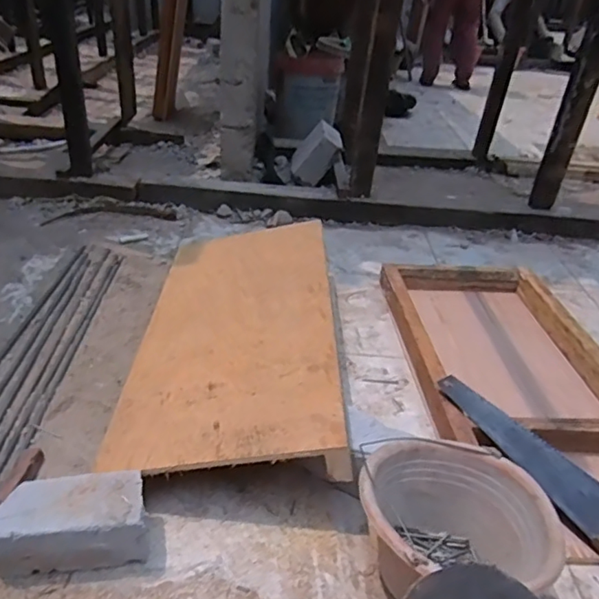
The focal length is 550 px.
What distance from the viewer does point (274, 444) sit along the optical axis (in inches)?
32.04

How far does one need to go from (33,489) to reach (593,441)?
963mm

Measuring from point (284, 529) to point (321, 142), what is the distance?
1.578 m

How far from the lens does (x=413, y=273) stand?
151.2 centimetres

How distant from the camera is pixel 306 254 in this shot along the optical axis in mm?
1350

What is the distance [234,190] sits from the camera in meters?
1.903

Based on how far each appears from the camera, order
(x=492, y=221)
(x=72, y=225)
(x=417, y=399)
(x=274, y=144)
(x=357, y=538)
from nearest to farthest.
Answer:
(x=357, y=538)
(x=417, y=399)
(x=72, y=225)
(x=492, y=221)
(x=274, y=144)

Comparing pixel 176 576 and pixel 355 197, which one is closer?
pixel 176 576

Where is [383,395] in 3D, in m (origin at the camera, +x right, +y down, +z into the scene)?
(0.177, 0.204, 1.167)

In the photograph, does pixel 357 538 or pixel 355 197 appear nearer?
pixel 357 538

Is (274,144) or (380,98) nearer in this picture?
(380,98)

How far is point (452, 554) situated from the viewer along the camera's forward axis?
825 mm

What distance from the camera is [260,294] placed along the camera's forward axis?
1233 millimetres

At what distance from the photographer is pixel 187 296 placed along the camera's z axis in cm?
127.9

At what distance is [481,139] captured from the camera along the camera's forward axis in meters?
2.606

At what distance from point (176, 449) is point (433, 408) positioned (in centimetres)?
51.3

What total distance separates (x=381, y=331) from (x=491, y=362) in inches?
10.33

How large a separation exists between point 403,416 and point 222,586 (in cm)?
50.8

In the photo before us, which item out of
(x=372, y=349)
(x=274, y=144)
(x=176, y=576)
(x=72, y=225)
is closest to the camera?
(x=176, y=576)

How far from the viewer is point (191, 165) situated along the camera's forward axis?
2.434 meters

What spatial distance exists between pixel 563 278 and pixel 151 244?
125.8 centimetres

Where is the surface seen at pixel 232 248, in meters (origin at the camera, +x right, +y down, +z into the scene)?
(-0.181, -0.135, 1.464)

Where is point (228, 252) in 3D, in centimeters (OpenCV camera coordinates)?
(-18.8, -12.4, 144.3)
